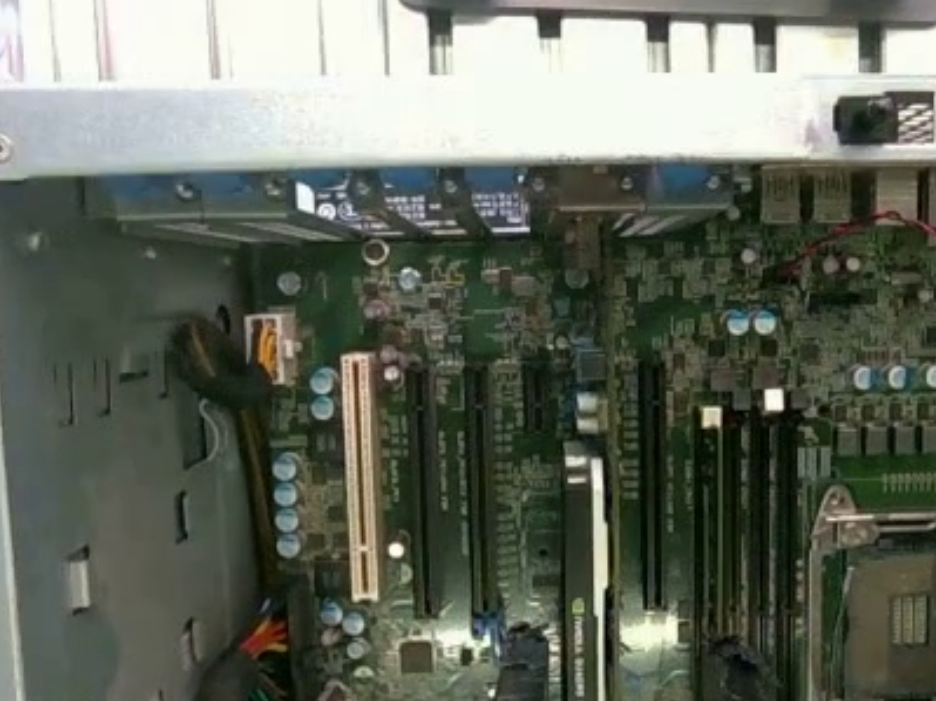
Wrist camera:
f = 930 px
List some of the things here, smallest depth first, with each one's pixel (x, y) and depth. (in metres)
white PCI slot: [357, 371], 0.314 m
black RAM slot: [421, 392], 0.321 m
black RAM slot: [650, 373], 0.322 m
black RAM slot: [730, 472], 0.330 m
black RAM slot: [486, 601], 0.332 m
black RAM slot: [756, 540], 0.335 m
black RAM slot: [709, 591], 0.336 m

